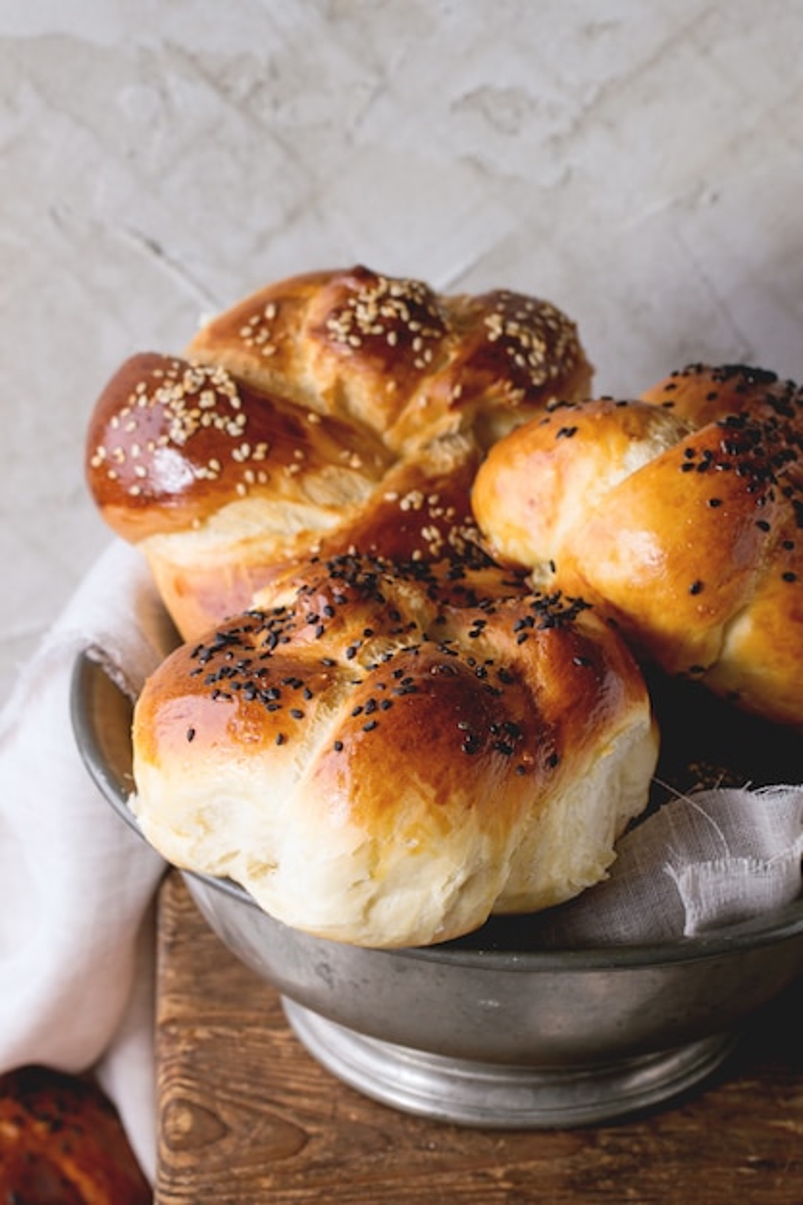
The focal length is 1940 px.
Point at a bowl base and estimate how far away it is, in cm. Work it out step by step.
Location: (503, 1082)
Edge pixels: (303, 1044), (703, 1078)
Apparent span = sqrt((703 - 303)^2 + (1078 - 1044)^2) = 401 px
Real span ≈ 10.2 cm
Depth = focal length * real span / apparent span = 1940 * 10.2 / 401 = 49.3 cm
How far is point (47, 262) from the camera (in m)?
0.638
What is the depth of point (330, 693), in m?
0.423
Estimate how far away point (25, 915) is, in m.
0.586
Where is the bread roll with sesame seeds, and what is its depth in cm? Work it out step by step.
Location: (395, 749)
Edge pixels: (137, 765), (653, 734)
Apparent span = sqrt((653 - 137)^2 + (765 - 734)^2) = 517 px
Real span ≈ 11.2 cm
Depth = focal length * real span / apparent span = 1940 * 11.2 / 517 = 42.0 cm
